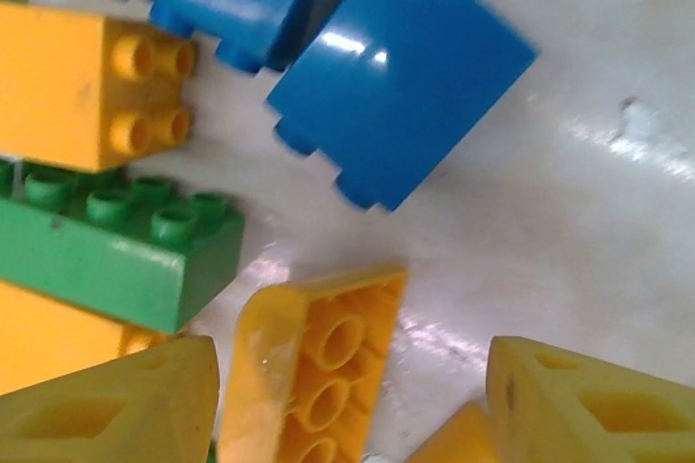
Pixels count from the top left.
If an outpainting tool extended the scene outward past the binned yellow brick at (30, 338), away from the green brick at (135, 253), which border would grow, left or right?
A) right
B) left
Answer: B) left
Would the NumPy slice img[:, :img.shape[1] // 2] include the binned yellow brick at (30, 338)?
A) yes
B) no
Answer: A) yes
If the yellow lego at (66, 89) were pushed to the left in the image, would it end up nearer the photo's centre?
A) yes
B) no
Answer: B) no
For a person standing where the camera is and facing the same way, which hand, right or left, is nearer to the yellow lego at (66, 89)?
A) right
B) left
Answer: B) left
For the green brick at (135, 253) to be kept by the crop, which half of the frame should be trimmed off, right or left?
A) left
B) right
Answer: B) right
